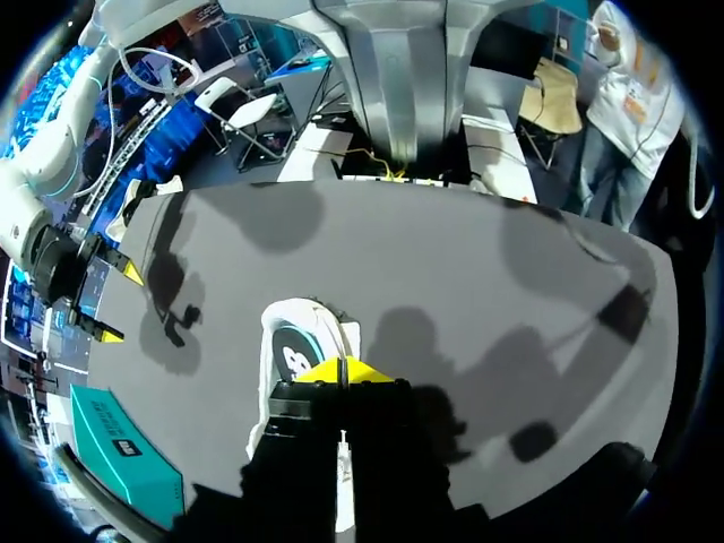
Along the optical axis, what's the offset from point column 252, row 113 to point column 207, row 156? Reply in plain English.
How much farther point column 207, row 156 is than point column 252, row 113 from the camera: 67.5 centimetres.
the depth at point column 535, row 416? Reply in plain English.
The range from the camera to point column 535, row 416 is 19.4 centimetres.
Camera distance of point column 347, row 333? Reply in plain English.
Point column 347, row 333 sits 29.0 centimetres from the camera.
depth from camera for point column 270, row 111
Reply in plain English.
The estimated depth of point column 270, row 111 from the camera is 184.2 centimetres.
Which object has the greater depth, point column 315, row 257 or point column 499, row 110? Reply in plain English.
Of point column 315, row 257 and point column 499, row 110, the one sitting further away is point column 499, row 110.
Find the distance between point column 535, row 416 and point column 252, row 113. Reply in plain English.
The real-world distance between point column 535, row 416 and point column 252, row 113 is approximately 190.5 centimetres.
